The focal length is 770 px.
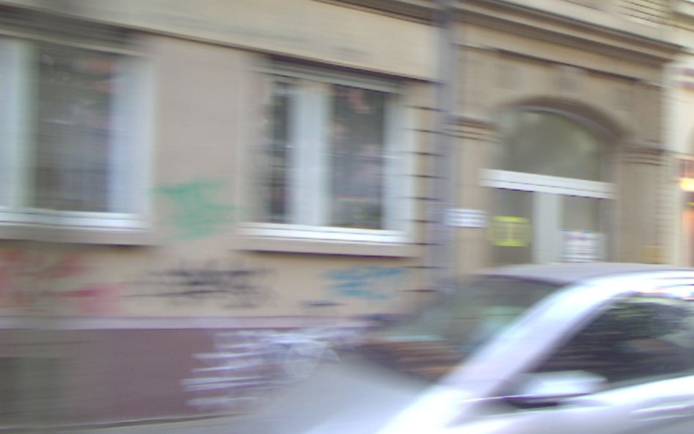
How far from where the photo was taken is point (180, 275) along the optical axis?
745 cm

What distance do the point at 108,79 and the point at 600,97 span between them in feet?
18.4

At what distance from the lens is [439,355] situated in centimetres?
352

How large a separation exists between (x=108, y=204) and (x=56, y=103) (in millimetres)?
3980

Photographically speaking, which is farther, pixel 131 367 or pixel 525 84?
pixel 525 84

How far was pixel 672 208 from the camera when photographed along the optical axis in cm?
991

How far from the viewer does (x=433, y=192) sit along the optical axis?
8.42 meters

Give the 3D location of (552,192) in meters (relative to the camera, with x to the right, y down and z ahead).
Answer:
(3.13, -0.37, 11.45)

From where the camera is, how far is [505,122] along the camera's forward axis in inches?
499

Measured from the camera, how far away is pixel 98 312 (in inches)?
279

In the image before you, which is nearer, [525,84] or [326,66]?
[326,66]

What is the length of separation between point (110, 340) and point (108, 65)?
8.38ft

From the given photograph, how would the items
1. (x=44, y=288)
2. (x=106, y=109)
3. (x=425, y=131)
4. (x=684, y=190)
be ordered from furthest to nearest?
(x=684, y=190), (x=425, y=131), (x=106, y=109), (x=44, y=288)

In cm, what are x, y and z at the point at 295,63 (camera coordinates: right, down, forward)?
(-50, -151, 822)

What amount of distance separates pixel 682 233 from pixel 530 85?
3086 millimetres

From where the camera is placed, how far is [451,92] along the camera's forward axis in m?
8.48

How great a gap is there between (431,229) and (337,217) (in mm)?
1027

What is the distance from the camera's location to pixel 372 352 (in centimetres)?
375

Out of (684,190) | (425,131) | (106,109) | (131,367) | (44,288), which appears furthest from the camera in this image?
(684,190)

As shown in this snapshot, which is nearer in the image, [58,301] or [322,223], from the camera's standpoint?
[58,301]

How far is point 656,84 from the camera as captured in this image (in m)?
9.75

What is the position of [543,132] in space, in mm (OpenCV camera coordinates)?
(3090, -1273, 11821)

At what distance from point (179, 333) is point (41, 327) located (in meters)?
3.89
